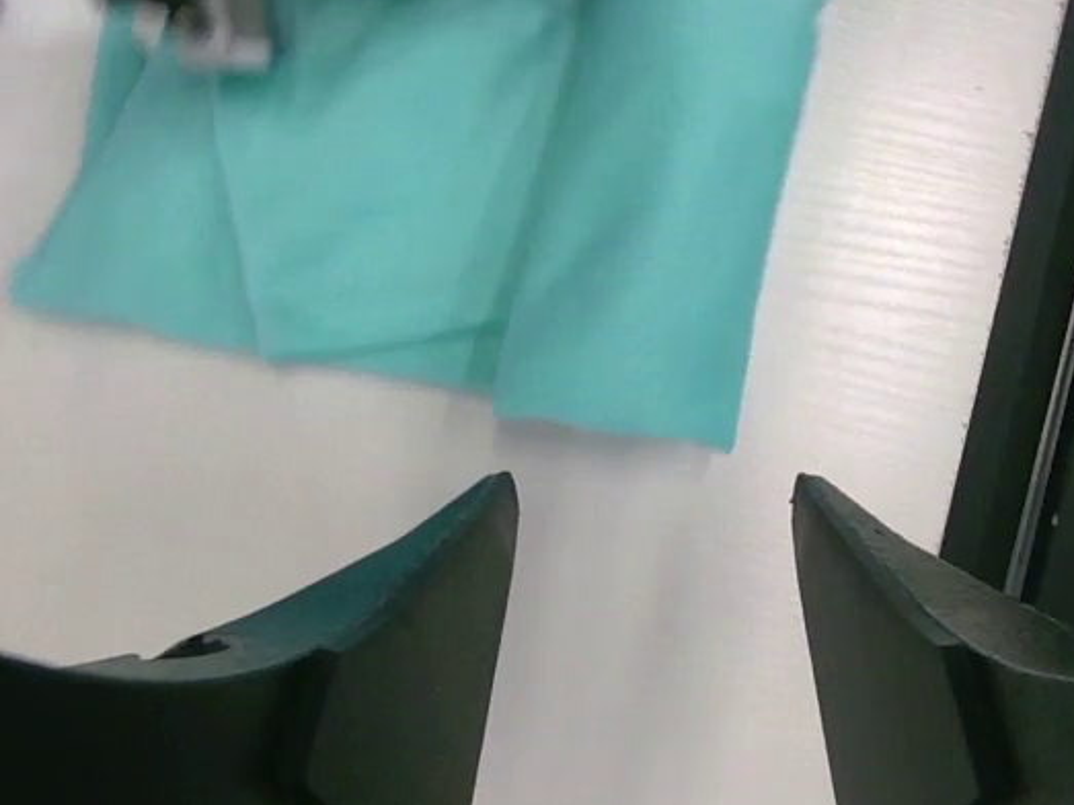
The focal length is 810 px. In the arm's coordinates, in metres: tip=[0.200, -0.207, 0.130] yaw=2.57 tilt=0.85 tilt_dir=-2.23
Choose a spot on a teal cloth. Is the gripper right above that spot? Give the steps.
Teal cloth: at (500, 173)
Going straight down, the gripper lands at: (614, 439)
Gap right in the picture ≈ -0.036 m
Gap up in the picture ≈ 0.085 m
Picture right, in the arm's axes = (cos(yaw), sin(yaw)) = (cos(2.57), sin(2.57)) = (-0.841, 0.541)
Picture up, in the arm's axes = (-sin(yaw), cos(yaw)) = (-0.541, -0.841)
Move = gap right × picture right + gap up × picture up = -0.036 × (-0.841, 0.541) + 0.085 × (-0.541, -0.841) = (-0.016, -0.091) m
New position = tip + move = (0.200, -0.207) + (-0.016, -0.091) = (0.184, -0.298) m
Distance to move = √((-0.016)² + (-0.091)²) = 0.092 m
Lined up (within 0.02 m)? 0.092 ≥ 0.02, so no
